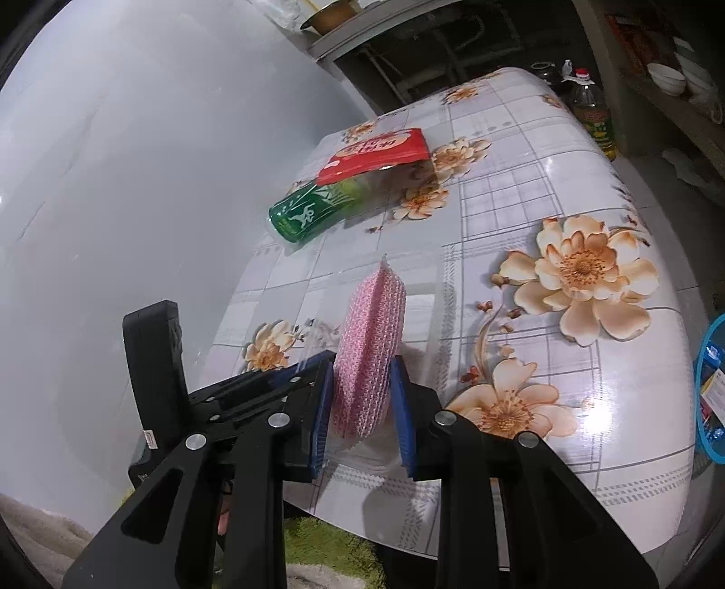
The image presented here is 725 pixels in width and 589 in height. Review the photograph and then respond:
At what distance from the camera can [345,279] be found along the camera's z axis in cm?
31.4

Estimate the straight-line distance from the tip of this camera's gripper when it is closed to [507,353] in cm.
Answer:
10.6

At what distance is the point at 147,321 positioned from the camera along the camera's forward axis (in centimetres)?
11.4

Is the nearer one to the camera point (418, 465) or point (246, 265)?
point (418, 465)

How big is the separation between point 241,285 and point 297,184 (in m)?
0.271

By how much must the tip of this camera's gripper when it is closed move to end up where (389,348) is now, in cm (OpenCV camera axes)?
(1.2, -1.5, -0.6)

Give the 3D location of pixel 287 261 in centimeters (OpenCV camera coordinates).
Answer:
(-11.2, -6.0, 42.0)

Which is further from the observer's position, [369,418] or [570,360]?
[570,360]

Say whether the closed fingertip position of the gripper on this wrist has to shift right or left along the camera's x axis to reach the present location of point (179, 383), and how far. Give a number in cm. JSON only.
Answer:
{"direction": "left", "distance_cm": 10.0}

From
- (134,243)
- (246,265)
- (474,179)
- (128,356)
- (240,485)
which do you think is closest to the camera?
(240,485)

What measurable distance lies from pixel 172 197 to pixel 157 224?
0.062 m

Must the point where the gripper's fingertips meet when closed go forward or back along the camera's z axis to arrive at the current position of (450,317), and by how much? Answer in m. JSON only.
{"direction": "forward", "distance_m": 0.081}

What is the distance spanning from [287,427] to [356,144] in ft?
1.283

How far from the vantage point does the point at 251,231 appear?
540mm

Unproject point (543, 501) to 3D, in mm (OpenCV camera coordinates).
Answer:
(42, 45, 40)

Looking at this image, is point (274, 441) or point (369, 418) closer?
point (274, 441)

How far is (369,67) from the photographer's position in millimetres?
1039

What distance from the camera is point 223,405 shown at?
0.574 ft

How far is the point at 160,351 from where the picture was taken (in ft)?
0.382

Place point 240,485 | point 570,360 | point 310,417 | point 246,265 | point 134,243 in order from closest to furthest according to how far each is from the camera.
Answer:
point 240,485 → point 310,417 → point 570,360 → point 134,243 → point 246,265

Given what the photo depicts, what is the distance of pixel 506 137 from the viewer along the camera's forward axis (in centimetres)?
27.9

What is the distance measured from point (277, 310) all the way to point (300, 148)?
21.49 inches

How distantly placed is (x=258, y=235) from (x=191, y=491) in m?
0.555

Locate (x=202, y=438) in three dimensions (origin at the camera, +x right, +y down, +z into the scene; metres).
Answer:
(-0.044, 0.039, 0.062)

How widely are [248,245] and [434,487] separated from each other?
0.526m

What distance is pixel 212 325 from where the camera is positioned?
0.439 metres

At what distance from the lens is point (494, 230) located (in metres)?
0.226
